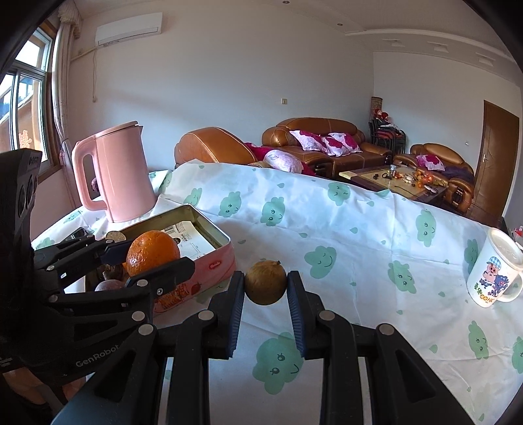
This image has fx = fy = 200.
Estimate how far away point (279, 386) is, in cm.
13.2
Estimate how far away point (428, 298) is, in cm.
18.7
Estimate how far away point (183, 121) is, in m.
1.97
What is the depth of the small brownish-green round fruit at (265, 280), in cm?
12.0
